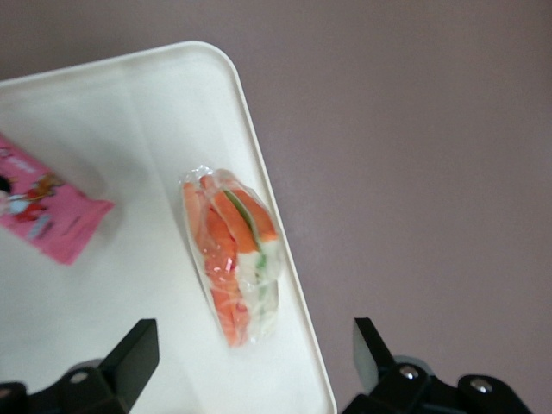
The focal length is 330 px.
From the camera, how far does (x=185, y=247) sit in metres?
0.285

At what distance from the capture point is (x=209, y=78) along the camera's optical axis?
278 millimetres

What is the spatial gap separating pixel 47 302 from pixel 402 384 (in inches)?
11.14

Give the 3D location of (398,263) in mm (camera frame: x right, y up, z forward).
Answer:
(118, -56, 328)

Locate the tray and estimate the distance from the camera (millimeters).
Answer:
(129,113), 268 millimeters

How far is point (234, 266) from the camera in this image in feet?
0.751

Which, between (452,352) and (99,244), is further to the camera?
(452,352)

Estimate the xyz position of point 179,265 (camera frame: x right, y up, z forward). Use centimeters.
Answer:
(-8.6, -5.0, 28.5)

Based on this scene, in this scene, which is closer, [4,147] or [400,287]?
[4,147]

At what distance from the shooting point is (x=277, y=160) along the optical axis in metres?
0.296

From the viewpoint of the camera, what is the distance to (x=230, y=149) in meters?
0.286

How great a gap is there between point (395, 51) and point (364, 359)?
0.291 meters

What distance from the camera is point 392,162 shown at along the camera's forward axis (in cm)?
31.9

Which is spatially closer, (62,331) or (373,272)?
(62,331)

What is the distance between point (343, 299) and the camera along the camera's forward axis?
0.319 meters

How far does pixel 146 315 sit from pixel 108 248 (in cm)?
6.5

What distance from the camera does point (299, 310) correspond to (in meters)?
0.310

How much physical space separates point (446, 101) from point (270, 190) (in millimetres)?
198
